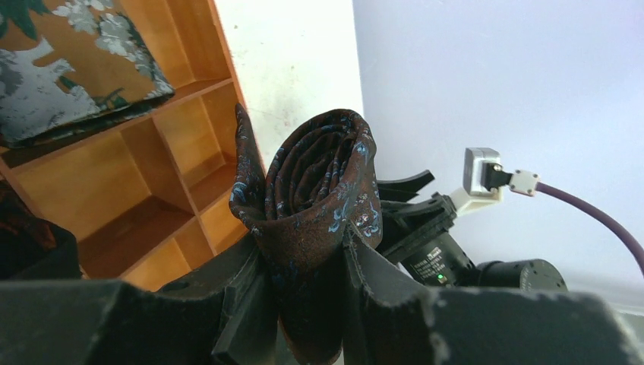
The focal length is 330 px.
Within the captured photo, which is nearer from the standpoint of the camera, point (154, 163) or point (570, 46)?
point (154, 163)

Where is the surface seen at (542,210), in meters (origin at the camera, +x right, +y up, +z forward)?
(0.439, -0.046, 0.642)

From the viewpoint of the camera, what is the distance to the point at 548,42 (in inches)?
19.98

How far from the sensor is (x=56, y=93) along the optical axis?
0.465 feet

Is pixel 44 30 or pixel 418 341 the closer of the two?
pixel 418 341

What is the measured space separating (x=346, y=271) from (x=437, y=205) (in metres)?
0.19

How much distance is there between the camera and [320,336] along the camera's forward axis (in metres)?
0.12

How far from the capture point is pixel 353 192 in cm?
10.7

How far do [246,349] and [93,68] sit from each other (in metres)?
0.14

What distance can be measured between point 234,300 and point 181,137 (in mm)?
259

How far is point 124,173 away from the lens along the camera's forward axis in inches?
9.89

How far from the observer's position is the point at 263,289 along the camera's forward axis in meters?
0.09

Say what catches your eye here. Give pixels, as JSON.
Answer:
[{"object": "rolled tie", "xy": [318, 175]}]

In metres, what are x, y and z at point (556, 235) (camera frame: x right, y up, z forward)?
(0.475, -0.098, 0.654)

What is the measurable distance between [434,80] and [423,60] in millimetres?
42

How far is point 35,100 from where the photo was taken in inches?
5.50

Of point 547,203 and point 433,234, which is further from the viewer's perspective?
point 547,203

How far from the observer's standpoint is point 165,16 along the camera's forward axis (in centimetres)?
26.6
